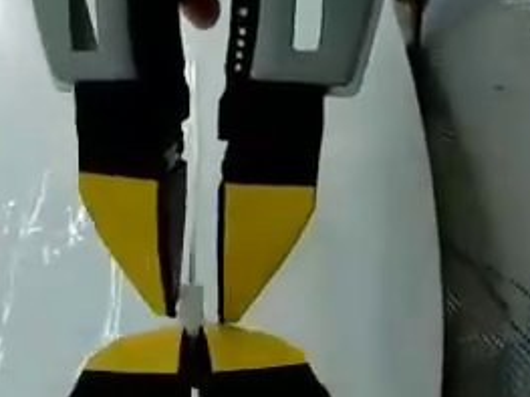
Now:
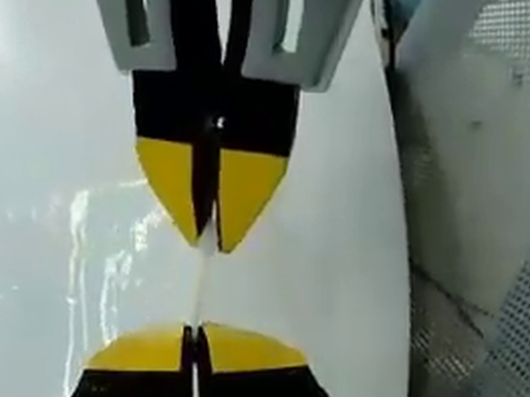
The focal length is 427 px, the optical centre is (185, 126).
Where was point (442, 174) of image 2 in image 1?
[468, 145]
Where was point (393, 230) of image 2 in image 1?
[421, 207]
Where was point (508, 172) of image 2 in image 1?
out of view
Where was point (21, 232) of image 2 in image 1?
[46, 232]
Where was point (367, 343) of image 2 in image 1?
[400, 326]
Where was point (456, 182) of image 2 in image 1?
[482, 153]
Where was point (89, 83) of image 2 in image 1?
hidden
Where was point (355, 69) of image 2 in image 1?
[372, 39]
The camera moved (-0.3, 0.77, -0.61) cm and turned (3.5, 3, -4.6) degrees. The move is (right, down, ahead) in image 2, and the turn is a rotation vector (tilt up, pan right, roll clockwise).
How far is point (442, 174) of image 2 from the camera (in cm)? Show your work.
Match in image 1: (468, 145)
Lens distortion: too large to triangulate
Estimated depth ≈ 21.7 cm
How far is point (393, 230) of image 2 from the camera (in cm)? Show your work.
Match in image 1: (421, 207)
Lens distortion: too large to triangulate
Estimated depth ≈ 20.7 cm
